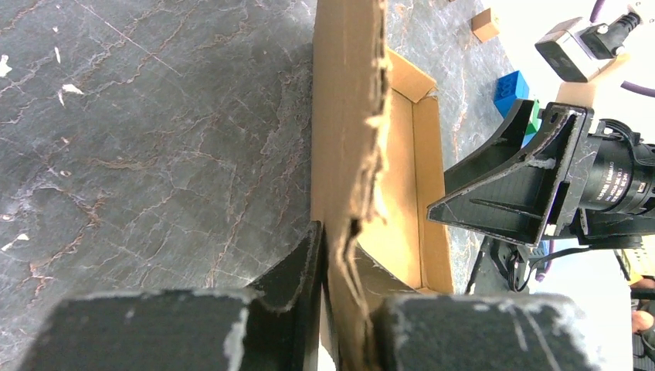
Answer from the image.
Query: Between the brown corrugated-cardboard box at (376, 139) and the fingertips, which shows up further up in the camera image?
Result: the brown corrugated-cardboard box at (376, 139)
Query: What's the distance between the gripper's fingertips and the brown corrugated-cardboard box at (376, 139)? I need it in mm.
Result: 84 mm
